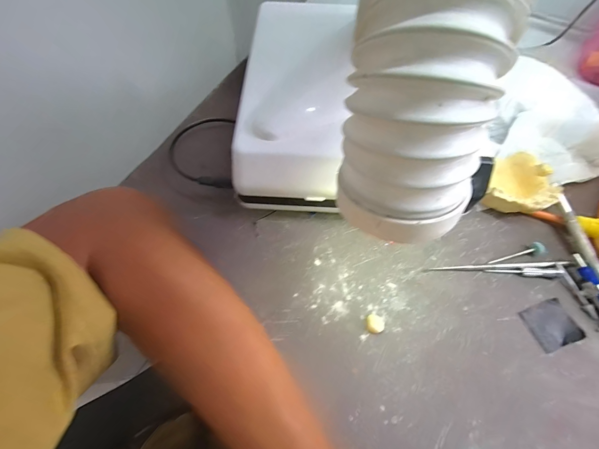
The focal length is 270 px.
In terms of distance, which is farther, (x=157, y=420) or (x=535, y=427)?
(x=157, y=420)

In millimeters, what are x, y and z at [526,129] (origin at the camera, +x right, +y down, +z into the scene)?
(222, -93, 267)

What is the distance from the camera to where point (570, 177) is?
250mm

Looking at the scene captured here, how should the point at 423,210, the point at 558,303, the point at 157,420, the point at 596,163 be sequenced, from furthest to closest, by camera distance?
the point at 157,420, the point at 596,163, the point at 558,303, the point at 423,210

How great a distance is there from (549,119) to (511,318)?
0.664 ft

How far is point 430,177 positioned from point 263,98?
15.9 cm

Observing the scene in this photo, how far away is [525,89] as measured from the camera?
281 mm

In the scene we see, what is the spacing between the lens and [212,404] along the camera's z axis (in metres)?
0.143

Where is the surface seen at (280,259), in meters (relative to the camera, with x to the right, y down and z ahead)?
(-0.016, 0.030, 0.236)

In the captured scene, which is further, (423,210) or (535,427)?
(535,427)

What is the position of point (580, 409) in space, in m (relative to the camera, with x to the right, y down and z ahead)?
(0.198, 0.131, 0.193)

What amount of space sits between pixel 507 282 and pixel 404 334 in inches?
3.96

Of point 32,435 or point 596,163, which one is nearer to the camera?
point 32,435

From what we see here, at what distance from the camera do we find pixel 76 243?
156mm

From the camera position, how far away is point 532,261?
0.765 ft

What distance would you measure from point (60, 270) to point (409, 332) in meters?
0.230

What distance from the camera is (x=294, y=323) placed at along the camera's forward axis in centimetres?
21.5

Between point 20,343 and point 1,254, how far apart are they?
0.155 feet

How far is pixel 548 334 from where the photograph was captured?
8.34 inches

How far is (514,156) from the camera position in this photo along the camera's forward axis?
0.852ft

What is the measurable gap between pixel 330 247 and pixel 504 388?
0.531 ft

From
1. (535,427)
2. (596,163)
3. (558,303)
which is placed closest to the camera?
(535,427)

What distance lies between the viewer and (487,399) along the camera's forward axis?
7.68 inches
